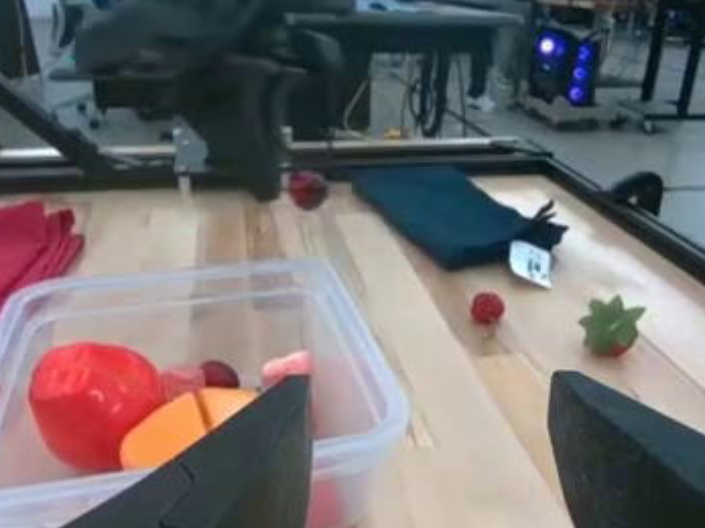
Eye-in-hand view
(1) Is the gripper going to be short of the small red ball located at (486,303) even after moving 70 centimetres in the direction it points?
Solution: no
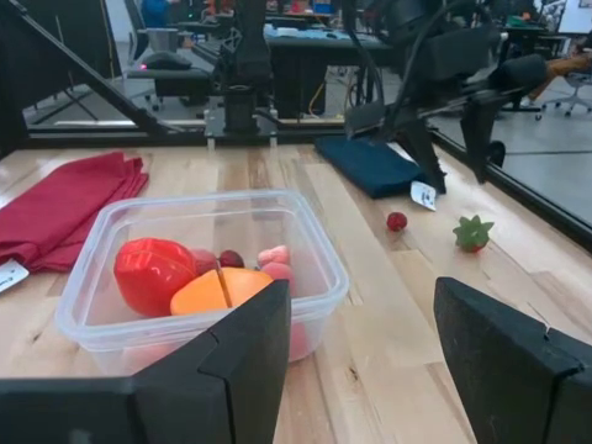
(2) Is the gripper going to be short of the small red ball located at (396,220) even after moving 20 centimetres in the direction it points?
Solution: yes
